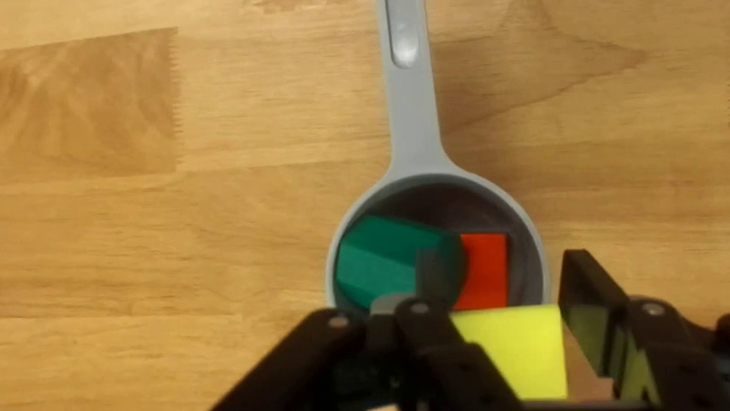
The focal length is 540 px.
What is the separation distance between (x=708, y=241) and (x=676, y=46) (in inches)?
3.46

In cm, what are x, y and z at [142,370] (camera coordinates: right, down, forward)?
(-12.2, 9.1, 30.4)

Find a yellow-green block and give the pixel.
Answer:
(519, 353)

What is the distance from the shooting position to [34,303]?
322 mm

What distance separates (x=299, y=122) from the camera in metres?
0.279

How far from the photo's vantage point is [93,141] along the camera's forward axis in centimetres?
31.2

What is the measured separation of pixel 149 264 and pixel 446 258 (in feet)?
0.591

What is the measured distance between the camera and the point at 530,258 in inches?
8.27

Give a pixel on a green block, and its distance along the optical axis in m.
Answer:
[378,262], 0.201 m

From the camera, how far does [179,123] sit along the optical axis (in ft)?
0.975

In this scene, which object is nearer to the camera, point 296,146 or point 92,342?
point 296,146

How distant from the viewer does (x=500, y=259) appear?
0.211 m

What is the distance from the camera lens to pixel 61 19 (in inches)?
12.48

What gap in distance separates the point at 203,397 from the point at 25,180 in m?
0.161

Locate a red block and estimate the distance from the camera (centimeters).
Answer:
[486,270], 21.3 centimeters

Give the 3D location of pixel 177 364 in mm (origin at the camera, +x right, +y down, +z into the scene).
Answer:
(-101, 86, 298)

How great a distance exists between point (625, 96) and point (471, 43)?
7.5cm

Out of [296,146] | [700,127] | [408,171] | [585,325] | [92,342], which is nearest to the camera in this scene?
[585,325]

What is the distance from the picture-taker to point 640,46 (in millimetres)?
236

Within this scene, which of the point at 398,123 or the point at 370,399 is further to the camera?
the point at 398,123
